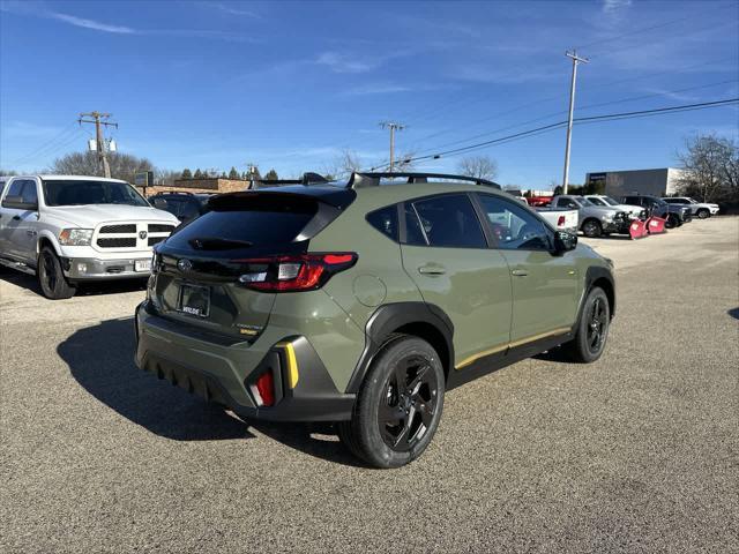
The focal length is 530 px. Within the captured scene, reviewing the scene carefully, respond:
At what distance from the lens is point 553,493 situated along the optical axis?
287 centimetres

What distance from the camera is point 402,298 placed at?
301cm

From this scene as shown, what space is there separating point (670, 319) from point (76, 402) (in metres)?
7.10

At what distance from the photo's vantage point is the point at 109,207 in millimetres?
8484

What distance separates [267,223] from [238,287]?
1.45 ft

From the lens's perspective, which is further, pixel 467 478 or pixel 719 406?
pixel 719 406

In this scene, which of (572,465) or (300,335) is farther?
(572,465)

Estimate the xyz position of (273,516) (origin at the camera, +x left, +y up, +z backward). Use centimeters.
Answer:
(48, -119, -265)

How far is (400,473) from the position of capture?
307 centimetres

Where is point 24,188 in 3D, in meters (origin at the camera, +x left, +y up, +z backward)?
(5.81, 1.49, -8.99)

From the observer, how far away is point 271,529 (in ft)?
8.36

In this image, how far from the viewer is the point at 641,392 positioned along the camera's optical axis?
4.38 m

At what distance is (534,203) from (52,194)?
30.3 metres

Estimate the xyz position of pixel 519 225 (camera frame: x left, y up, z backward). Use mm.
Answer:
(-1197, 411, -4270)

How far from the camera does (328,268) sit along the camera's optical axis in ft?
9.09

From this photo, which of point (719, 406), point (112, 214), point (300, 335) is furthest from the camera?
point (112, 214)

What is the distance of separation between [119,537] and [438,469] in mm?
1697

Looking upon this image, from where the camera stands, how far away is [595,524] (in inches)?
102

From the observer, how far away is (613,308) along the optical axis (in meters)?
5.52

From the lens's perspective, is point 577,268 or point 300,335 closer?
point 300,335

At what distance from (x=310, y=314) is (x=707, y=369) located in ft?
13.9

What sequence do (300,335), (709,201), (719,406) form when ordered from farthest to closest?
(709,201) → (719,406) → (300,335)

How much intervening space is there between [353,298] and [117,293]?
697cm
